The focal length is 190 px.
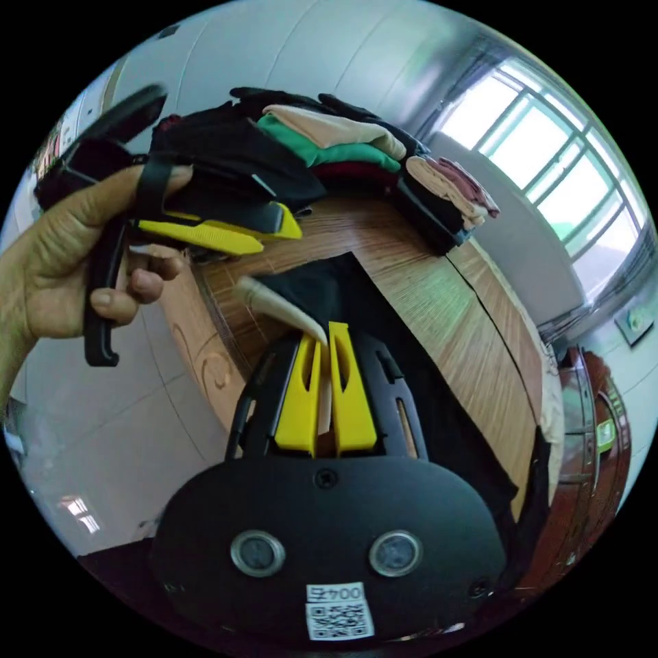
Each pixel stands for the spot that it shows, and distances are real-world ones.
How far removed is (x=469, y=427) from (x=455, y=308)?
0.425 meters

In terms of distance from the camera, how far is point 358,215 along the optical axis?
640 mm

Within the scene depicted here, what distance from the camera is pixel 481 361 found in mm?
563

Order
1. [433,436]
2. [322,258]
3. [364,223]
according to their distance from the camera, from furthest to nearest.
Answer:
[364,223], [322,258], [433,436]

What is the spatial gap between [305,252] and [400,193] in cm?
60.4

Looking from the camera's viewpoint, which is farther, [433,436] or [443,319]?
[443,319]

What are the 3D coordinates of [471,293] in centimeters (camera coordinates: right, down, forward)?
(65.3, -19.5, 74.2)

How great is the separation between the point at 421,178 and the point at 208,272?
0.841 m

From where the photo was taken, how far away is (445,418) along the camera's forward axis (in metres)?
0.385

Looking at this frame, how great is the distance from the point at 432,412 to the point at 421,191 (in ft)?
2.708

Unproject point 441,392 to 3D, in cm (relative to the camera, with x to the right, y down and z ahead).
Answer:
(26.6, 13.8, 40.8)

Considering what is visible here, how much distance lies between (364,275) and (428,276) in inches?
12.99

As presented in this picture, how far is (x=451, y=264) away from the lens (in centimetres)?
78.1

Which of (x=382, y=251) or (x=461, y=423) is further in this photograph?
(x=382, y=251)

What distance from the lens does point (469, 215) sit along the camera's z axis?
53.3 centimetres

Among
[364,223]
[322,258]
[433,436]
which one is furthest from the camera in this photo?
[364,223]

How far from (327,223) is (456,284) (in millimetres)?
593

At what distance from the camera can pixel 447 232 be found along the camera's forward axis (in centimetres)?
65.1

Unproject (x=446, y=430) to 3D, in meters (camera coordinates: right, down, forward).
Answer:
(0.270, 0.223, 0.372)

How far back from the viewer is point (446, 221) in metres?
0.631

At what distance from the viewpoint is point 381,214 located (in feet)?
2.369

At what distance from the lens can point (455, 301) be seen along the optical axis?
0.642 metres
